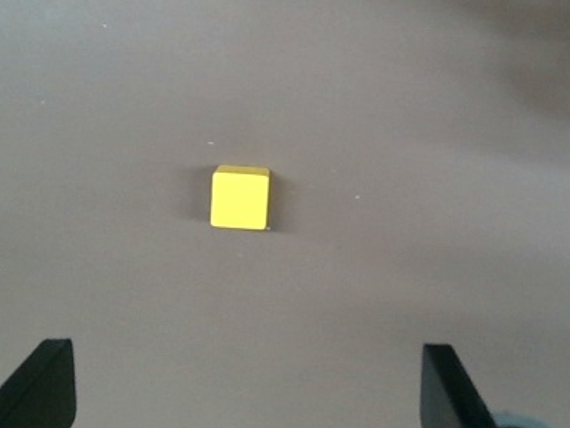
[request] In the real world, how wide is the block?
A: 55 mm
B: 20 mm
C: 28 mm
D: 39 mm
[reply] A
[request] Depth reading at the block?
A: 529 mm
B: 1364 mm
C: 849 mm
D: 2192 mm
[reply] A
